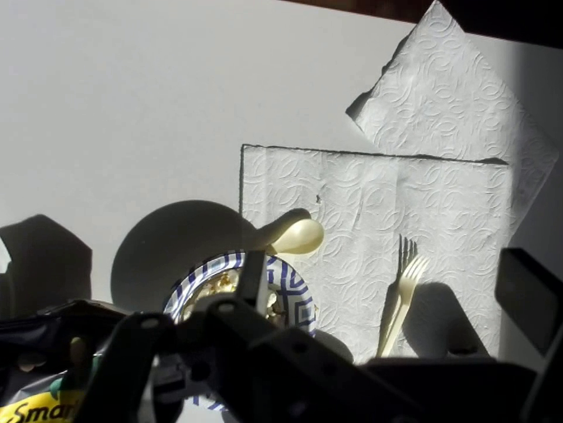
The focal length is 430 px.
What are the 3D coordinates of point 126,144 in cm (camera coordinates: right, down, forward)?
(-13.5, -5.8, 38.2)

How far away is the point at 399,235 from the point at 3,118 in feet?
1.286

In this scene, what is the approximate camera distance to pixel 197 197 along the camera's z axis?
0.406 m

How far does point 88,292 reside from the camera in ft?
1.250

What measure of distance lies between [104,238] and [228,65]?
19.3 centimetres

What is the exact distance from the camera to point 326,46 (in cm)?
44.1

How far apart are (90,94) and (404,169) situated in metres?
0.325

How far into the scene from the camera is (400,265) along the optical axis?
0.493m

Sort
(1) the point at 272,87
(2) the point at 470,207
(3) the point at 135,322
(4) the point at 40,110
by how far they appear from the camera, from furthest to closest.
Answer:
(2) the point at 470,207
(1) the point at 272,87
(4) the point at 40,110
(3) the point at 135,322

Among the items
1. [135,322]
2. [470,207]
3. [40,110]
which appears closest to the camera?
[135,322]

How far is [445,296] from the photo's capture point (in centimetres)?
51.9

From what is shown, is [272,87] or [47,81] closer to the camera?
[47,81]

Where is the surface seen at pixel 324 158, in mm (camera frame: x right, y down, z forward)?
(45, -56, 449)

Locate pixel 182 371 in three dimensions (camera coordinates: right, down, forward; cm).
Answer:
(-2.6, 4.2, 11.3)

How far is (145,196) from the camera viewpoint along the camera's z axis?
0.391 meters

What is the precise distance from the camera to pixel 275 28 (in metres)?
0.421

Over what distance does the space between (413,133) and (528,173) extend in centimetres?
19.0

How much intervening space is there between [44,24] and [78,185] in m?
0.130

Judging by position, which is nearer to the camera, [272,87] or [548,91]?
[272,87]

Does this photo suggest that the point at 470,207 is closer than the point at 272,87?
No

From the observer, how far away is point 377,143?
47.1 cm

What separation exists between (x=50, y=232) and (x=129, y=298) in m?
0.086

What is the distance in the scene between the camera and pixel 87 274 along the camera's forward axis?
0.379m
